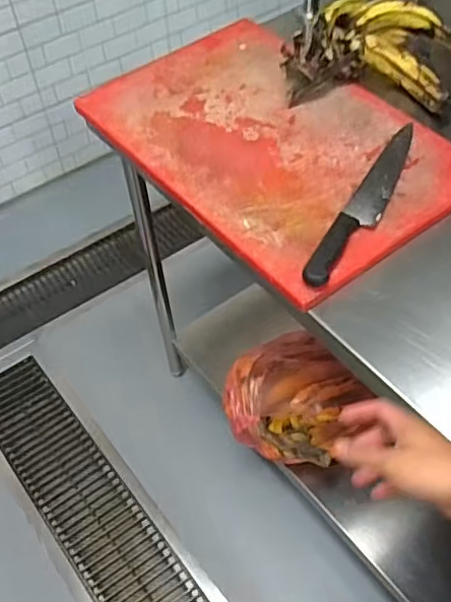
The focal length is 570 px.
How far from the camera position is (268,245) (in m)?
0.807

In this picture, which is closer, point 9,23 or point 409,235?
point 409,235

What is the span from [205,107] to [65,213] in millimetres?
1461

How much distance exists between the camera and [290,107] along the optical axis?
1005mm

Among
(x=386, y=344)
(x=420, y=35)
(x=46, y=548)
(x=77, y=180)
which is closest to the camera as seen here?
(x=386, y=344)

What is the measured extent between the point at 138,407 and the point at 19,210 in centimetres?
104.8

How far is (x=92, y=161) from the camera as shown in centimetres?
229.7

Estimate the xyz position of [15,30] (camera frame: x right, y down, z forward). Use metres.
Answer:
(-0.631, -0.790, 1.875)

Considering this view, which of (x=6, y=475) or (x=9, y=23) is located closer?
(x=6, y=475)

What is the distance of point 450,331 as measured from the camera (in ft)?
2.387

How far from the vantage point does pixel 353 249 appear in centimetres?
78.0

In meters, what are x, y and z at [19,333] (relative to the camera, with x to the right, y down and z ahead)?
(-0.706, 0.120, 1.965)

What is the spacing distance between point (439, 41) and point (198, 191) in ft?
1.792

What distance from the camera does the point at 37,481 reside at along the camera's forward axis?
1522 mm

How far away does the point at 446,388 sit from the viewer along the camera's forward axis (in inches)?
26.68

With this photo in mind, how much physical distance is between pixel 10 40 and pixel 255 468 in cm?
148.0

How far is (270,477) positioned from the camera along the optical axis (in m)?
1.368

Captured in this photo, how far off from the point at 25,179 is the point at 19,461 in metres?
1.070

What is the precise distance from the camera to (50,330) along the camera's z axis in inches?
73.59

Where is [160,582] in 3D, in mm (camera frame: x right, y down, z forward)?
(-161, 703, 1333)

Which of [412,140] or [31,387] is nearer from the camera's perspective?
[412,140]

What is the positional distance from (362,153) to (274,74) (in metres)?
0.260

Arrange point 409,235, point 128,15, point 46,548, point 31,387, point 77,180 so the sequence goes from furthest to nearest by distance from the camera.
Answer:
point 77,180 → point 128,15 → point 31,387 → point 46,548 → point 409,235
